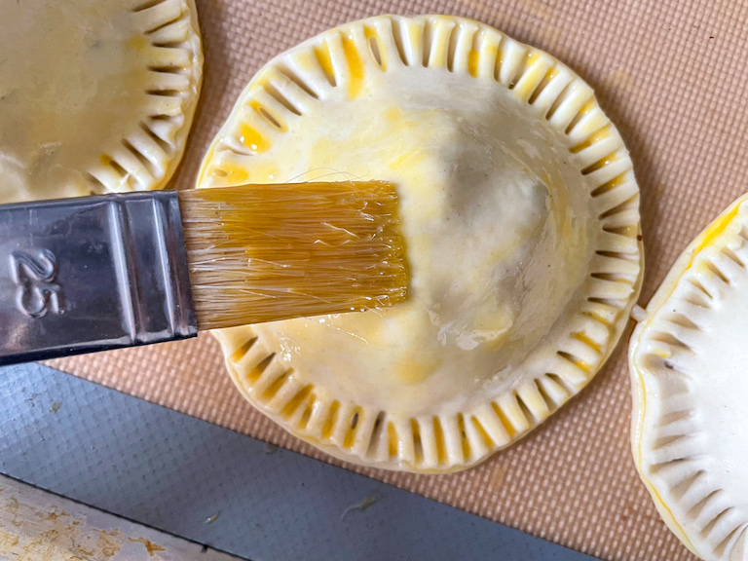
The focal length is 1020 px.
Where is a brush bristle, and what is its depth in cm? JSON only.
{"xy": [292, 249], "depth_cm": 18.1}
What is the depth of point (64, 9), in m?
0.208
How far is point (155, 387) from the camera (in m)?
0.223
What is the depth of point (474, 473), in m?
0.223
